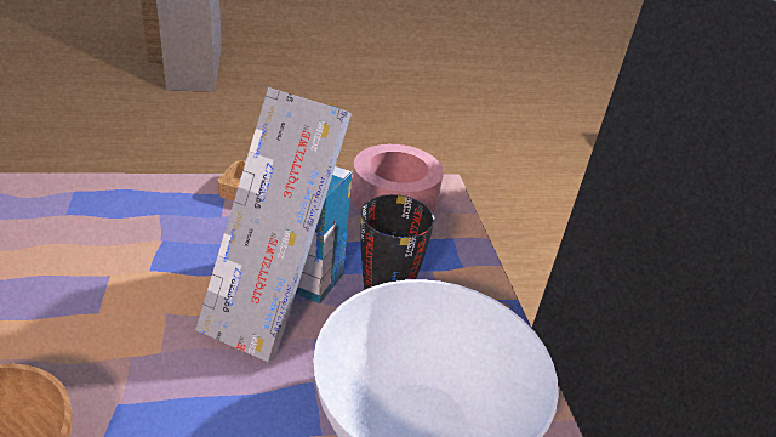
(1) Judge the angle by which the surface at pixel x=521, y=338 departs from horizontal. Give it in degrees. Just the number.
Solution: 80
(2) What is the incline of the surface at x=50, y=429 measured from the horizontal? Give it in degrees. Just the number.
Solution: 50
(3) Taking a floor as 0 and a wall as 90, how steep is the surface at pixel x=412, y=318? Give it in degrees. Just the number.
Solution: 62
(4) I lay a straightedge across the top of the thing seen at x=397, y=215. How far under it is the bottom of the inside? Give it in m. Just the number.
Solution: 0.099
